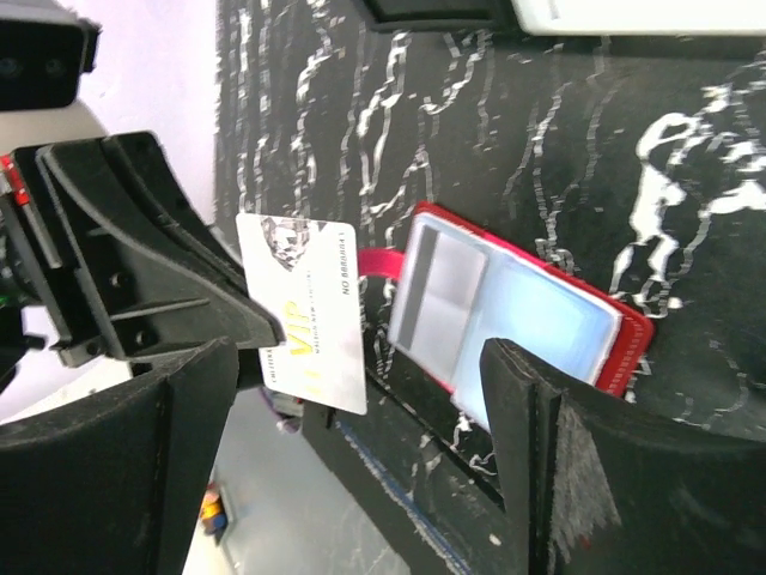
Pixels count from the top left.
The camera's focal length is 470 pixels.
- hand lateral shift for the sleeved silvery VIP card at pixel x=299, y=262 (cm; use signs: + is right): -2.4
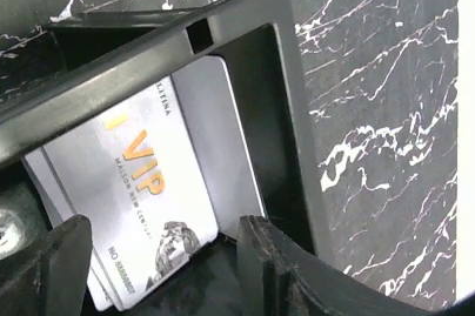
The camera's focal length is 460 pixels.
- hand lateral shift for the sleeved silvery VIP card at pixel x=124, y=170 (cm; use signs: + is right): -1.5
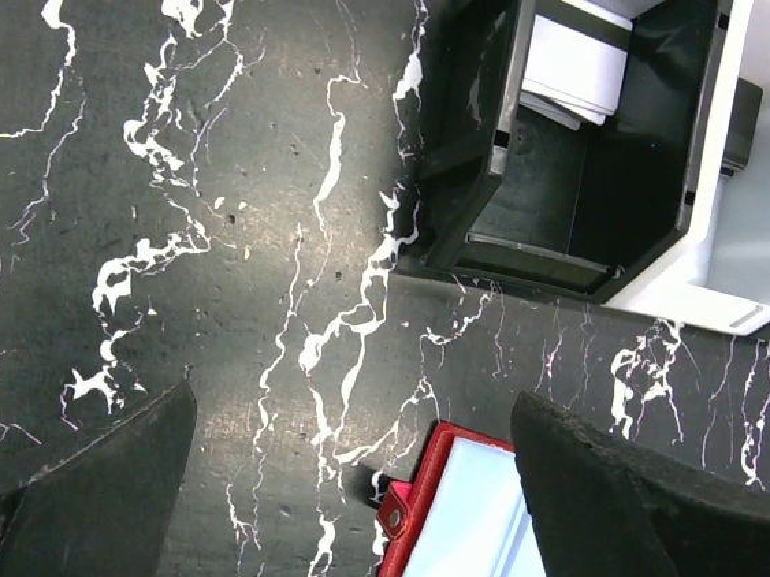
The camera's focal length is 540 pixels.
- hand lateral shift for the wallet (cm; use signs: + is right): +6.3
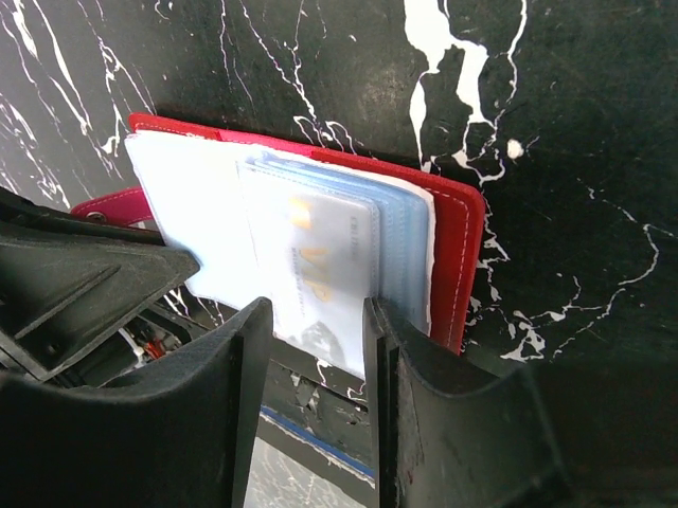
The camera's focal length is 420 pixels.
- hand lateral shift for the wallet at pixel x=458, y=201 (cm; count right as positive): +4.0
